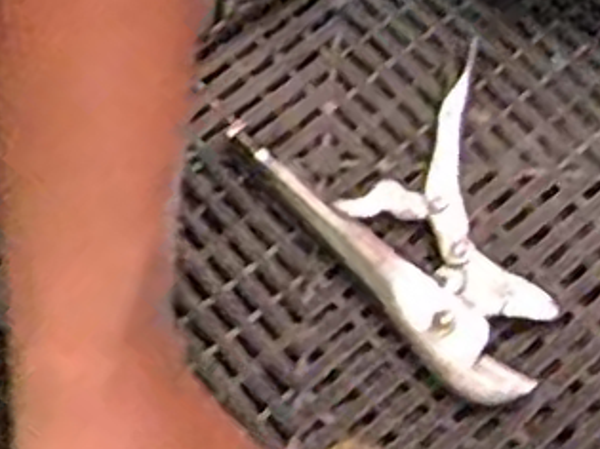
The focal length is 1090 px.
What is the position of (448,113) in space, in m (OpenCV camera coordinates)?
(0.074, -0.055, 0.534)

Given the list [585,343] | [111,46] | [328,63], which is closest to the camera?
[111,46]

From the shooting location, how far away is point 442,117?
53.4cm

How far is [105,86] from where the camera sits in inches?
12.06

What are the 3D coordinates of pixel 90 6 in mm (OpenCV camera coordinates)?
(-56, -59, 302)

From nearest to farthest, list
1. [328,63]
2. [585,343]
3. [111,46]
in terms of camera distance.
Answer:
[111,46] < [585,343] < [328,63]

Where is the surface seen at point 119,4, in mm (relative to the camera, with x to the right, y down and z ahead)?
(-49, -60, 304)

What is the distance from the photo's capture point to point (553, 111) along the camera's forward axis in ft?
1.776

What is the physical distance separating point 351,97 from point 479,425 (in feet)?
0.591

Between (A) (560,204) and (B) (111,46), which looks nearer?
(B) (111,46)

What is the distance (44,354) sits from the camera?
12.09 inches

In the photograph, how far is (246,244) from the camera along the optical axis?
0.535 metres

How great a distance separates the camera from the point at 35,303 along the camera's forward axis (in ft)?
1.008

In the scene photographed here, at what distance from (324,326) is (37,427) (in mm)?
226

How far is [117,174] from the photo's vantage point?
30.8 cm

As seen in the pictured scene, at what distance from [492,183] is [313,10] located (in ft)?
0.453

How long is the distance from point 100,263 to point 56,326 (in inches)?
0.81

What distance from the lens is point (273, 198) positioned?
0.539 m

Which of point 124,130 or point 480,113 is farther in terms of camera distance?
point 480,113

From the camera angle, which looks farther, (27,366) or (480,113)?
(480,113)

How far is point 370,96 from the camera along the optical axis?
56.1 centimetres

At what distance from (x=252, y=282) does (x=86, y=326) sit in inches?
8.82
